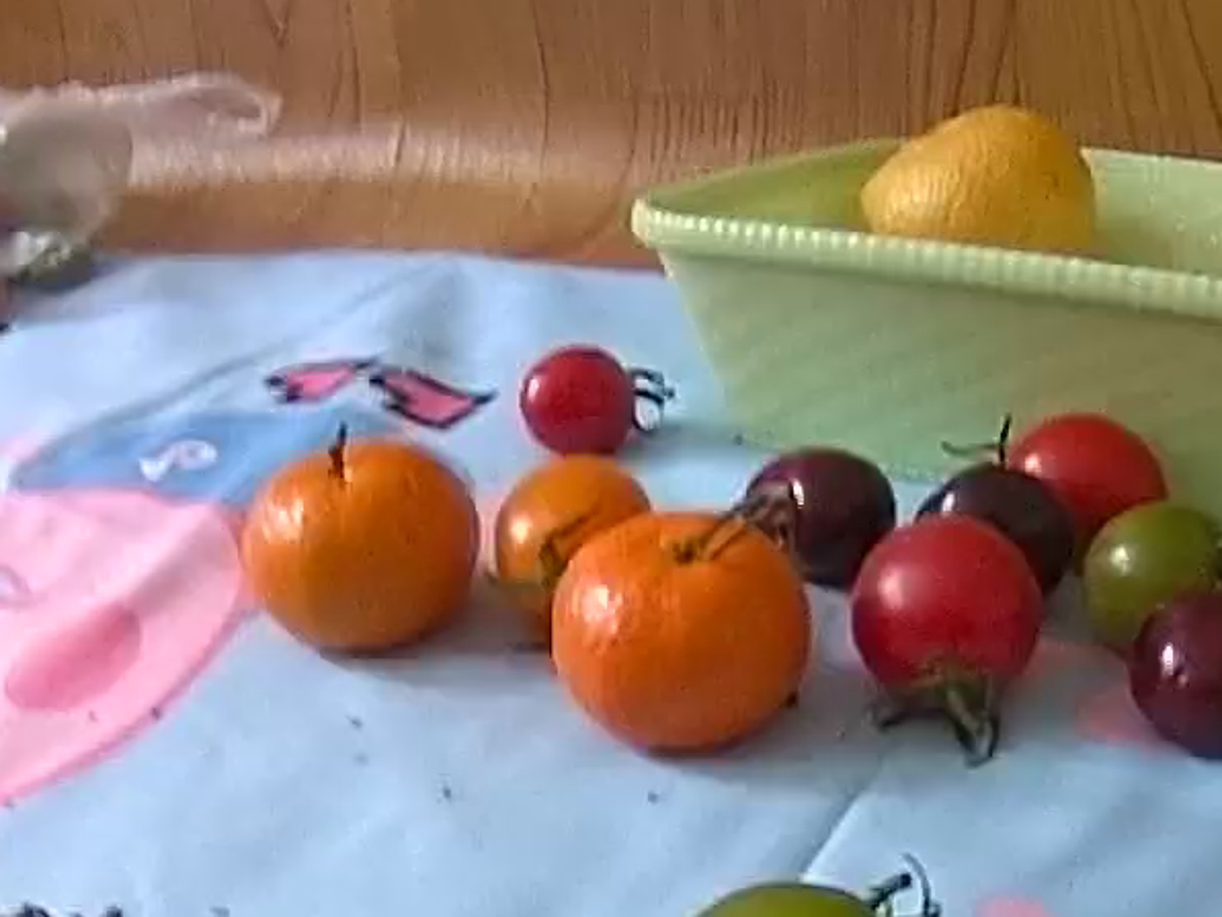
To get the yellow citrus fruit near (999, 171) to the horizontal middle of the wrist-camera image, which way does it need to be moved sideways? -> left
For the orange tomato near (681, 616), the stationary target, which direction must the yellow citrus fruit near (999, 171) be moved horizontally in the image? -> left
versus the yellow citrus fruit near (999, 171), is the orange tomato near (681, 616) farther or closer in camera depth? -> closer
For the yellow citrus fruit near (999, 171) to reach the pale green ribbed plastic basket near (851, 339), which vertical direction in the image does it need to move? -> down
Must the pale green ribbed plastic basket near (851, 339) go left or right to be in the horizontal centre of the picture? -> left
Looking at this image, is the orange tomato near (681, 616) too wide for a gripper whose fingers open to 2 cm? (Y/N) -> Y
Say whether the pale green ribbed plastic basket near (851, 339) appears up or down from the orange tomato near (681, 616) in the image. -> up
